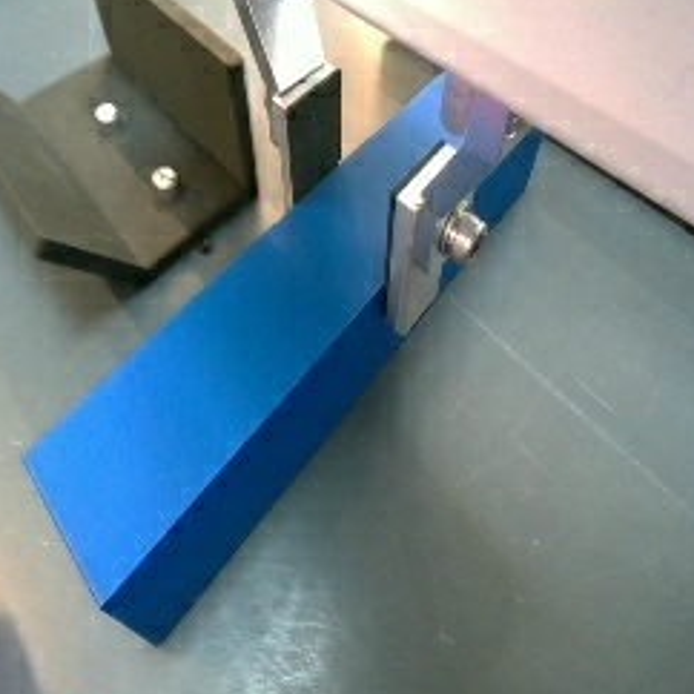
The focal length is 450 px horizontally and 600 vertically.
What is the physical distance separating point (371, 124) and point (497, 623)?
17.7 centimetres

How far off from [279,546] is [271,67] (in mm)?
104

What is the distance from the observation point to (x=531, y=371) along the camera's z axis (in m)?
0.16

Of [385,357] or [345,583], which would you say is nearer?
[345,583]

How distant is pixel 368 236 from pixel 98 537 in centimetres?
9.0

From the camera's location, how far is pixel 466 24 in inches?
2.44

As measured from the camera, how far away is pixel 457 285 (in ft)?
0.59

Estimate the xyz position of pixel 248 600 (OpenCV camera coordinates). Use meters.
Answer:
(-0.028, 0.055, 0.126)

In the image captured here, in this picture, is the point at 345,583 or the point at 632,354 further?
the point at 632,354

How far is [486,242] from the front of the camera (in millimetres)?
191

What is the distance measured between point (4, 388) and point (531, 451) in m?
0.18

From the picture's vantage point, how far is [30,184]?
0.16 m

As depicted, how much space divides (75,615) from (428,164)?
0.13 meters

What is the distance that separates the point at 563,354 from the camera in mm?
167

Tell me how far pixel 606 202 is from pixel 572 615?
0.14 meters

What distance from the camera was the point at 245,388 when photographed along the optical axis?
0.11m

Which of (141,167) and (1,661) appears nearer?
(1,661)

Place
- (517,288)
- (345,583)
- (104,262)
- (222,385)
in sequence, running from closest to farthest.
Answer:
(222,385) < (345,583) < (104,262) < (517,288)

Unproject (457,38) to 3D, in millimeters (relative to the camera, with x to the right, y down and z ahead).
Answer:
(16, -33, 64)

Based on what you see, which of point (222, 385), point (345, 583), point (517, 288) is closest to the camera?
point (222, 385)

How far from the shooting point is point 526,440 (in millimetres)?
151

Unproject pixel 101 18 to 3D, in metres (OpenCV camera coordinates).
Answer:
(-0.126, -0.127, 0.224)

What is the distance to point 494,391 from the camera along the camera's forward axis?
0.522 feet
